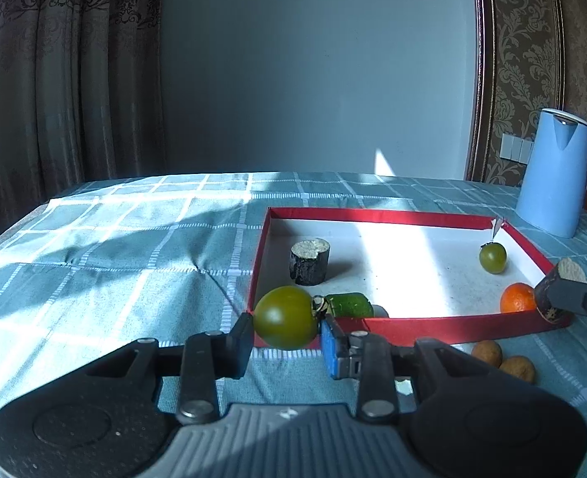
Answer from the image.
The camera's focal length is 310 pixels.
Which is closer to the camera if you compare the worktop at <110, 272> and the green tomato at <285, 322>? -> the green tomato
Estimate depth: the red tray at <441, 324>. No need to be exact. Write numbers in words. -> nineteen centimetres
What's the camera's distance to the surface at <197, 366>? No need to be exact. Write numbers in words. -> eight centimetres
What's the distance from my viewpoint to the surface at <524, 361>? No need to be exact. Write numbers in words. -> sixteen centimetres
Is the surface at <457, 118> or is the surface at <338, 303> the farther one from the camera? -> the surface at <457, 118>
